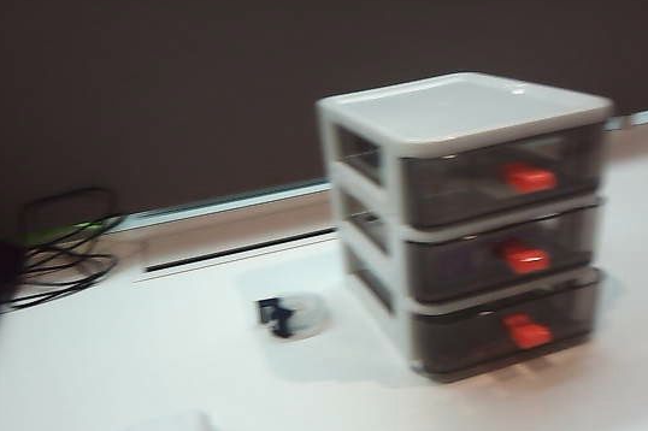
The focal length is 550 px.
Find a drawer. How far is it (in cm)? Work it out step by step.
Pixel: (452, 189)
Opposite edges: (405, 195), (600, 160)
Span in pixels = sqrt((600 - 405)^2 + (195 - 160)^2) = 198 px
Actual span ≈ 11.3 cm
Depth = focal length * actual span / span in pixels = 550 * 11.3 / 198 = 31.4 cm
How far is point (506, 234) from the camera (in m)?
0.322
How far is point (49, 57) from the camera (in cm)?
54.7
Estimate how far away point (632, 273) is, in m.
0.444
